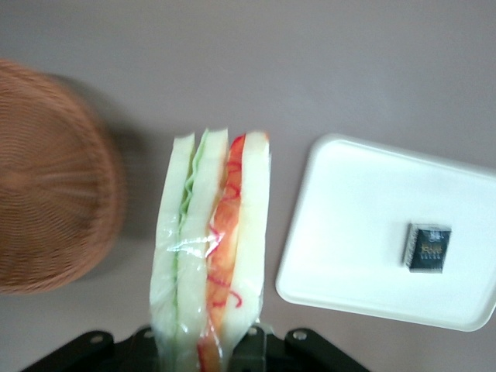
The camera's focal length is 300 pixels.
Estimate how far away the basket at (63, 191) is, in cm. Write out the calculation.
Actual span ≈ 25.2 cm
Edges: (62, 87), (62, 284)
Span in the image = 284 − 87 = 197 px
Depth = focal length × actual span / span in the image = 300 × 25.2 / 197 = 38.4 cm
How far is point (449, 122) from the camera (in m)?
0.431
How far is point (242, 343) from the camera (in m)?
0.109
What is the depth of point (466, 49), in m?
0.409
